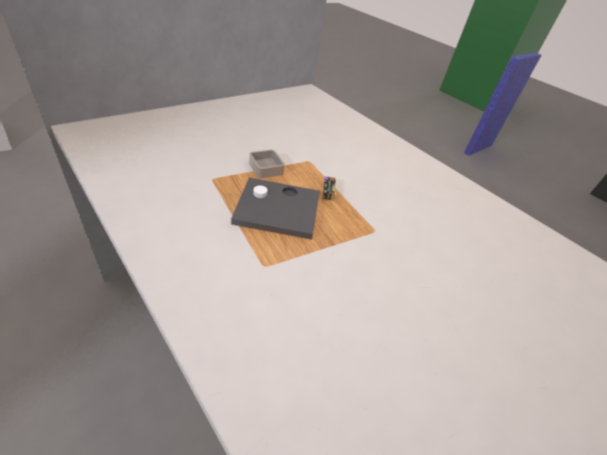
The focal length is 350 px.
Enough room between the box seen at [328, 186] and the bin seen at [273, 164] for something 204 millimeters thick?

No

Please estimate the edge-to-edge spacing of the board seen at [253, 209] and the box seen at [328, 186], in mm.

9 millimeters

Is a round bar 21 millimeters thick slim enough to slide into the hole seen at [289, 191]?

Yes

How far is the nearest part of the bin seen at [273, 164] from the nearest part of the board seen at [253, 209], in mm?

27 millimeters

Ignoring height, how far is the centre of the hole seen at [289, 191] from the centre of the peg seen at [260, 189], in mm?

68 millimeters

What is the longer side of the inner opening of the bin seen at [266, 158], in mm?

68 millimeters

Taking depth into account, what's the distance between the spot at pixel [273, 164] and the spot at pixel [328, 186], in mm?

162 millimeters

